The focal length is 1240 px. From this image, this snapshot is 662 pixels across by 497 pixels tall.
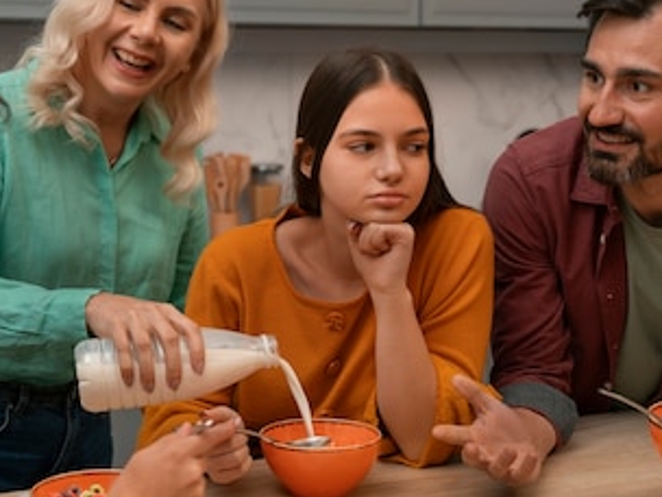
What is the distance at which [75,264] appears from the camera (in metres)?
1.81

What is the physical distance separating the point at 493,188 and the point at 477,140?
6.44ft

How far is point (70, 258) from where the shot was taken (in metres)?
1.80

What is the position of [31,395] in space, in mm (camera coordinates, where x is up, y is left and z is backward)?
(-219, 445, -1824)

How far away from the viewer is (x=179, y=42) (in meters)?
1.77

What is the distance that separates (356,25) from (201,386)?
2.00m

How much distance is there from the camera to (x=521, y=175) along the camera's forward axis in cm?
183

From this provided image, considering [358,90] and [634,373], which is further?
[634,373]

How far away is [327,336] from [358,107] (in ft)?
0.99

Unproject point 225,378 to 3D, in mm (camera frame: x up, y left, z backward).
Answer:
(-140, 114, -1340)

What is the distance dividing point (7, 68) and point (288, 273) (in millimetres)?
1679

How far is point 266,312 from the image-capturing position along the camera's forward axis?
1630 mm

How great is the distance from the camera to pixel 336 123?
1.57 m

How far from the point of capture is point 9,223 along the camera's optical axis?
1752 mm

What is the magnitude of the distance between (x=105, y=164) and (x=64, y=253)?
146 millimetres

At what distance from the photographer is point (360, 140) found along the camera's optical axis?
1554mm

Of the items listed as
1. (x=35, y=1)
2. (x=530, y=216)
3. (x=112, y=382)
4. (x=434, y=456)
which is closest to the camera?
(x=112, y=382)

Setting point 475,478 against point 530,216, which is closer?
point 475,478

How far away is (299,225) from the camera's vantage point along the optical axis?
170cm

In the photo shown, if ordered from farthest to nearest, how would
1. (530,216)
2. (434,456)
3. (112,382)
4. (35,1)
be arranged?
(35,1) → (530,216) → (434,456) → (112,382)

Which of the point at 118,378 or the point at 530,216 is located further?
the point at 530,216

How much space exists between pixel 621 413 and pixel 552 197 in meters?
0.33

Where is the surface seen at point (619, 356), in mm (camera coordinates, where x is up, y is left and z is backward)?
(-157, -418, -1841)
